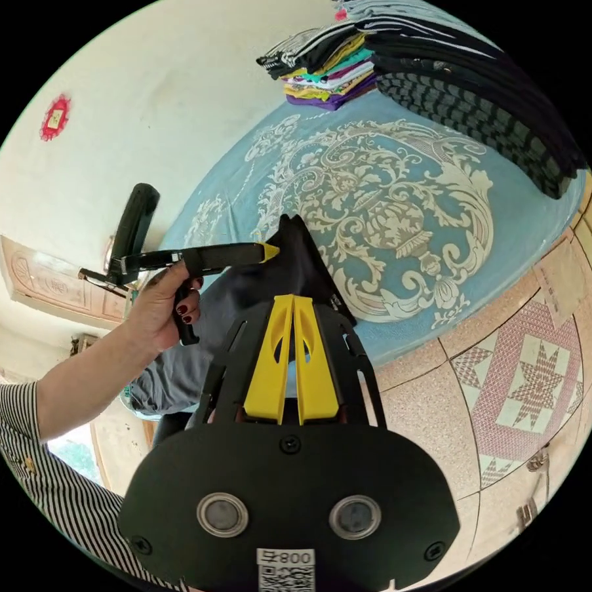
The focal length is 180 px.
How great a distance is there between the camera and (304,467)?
0.122ft

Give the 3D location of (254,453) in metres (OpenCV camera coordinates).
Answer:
(-0.011, 0.045, 0.040)

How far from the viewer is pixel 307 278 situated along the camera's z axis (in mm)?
266

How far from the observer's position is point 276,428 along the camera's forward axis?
47 millimetres

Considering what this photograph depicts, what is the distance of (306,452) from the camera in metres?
0.04

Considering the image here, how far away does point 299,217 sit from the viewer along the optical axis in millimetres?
327

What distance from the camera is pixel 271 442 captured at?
0.142ft

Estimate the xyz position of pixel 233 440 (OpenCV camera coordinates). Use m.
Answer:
(-0.018, 0.043, 0.043)

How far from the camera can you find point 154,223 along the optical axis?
985 millimetres

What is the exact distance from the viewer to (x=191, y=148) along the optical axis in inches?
27.22

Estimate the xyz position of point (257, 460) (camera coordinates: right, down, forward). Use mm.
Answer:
(-10, 46, 38)

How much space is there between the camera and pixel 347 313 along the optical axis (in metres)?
0.23
